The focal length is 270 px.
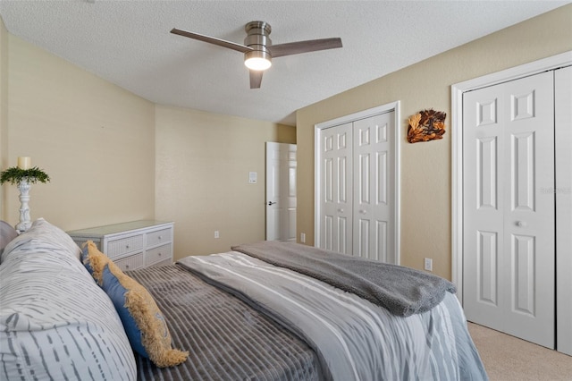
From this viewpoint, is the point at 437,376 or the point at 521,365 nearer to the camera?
the point at 437,376

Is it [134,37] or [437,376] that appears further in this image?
[134,37]

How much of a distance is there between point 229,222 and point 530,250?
3.89 meters

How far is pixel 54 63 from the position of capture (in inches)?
101

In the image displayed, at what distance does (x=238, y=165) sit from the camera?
4.84 m

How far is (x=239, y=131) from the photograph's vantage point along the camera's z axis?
484cm

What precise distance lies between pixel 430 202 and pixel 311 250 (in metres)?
1.44

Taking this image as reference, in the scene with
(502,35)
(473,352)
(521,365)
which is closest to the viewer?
(473,352)

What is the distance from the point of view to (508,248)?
224 cm

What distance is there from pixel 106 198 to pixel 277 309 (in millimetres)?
2916

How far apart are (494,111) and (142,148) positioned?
13.1ft

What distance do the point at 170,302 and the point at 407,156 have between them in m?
2.61

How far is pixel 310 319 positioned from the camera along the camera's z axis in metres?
1.08

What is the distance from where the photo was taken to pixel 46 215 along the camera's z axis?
2506mm

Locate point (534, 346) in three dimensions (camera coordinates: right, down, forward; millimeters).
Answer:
(1855, 1166, 2057)

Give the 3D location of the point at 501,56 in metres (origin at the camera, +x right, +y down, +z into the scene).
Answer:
(1.77, -1.10, 2.26)

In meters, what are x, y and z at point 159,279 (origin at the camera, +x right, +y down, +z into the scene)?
(-0.74, 0.52, 1.62)

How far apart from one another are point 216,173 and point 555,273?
4163mm

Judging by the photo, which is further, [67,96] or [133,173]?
[133,173]

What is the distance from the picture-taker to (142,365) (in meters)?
0.85

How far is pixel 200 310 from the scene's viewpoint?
4.02 ft

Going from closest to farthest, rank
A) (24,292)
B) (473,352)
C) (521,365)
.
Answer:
(24,292), (473,352), (521,365)

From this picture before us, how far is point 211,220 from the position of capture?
456 centimetres
